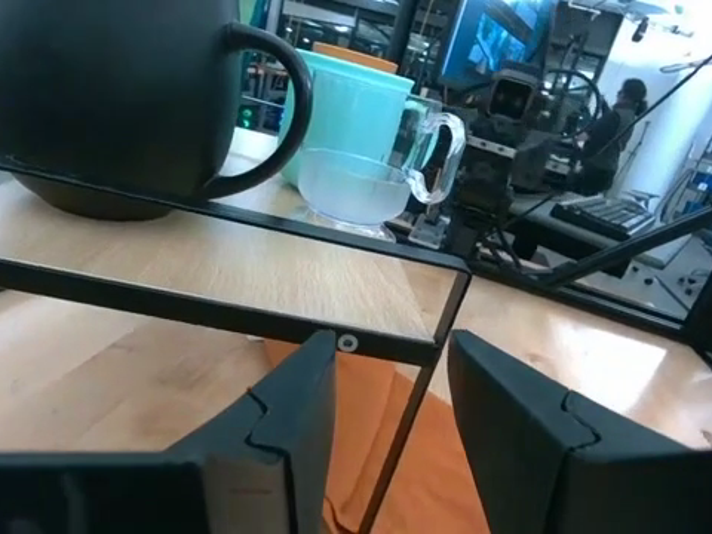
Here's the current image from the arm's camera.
> Can you tell me which is farther away, the surface at [522, 424] or the surface at [235, 91]? Reply in plain English.
The farther one is the surface at [235, 91].
> the depth at the surface at [22, 157]? Report lengths in meters. Reply in plain English.
Maybe 0.180 meters.
> Tell me the distance from the viewpoint to the surface at [556, 355]. Report lengths in meters. Reply in plain English.
Maybe 0.559 meters.
> Give me the direct distance from the surface at [235, 91] to the surface at [522, 424]. Report lengths in meters. Reply in plain English.
About 0.198 meters apart.
> Find the real distance, not the image one, between the surface at [328, 334] and the surface at [470, 195]. Report lengths in meters. Reply in plain English.
Roughly 0.649 meters.
> Given 0.4 meters, is the surface at [470, 195] nearer the camera than that?
No
> Of the surface at [401, 232] and the surface at [328, 334], which is a longer way from the camera? Reply in plain English.
The surface at [401, 232] is further away.
> Quick check: how far is the surface at [22, 157] from the surface at [401, 232]? Report lengths in meters. Reply in plain English.
Best guess: 0.652 meters.
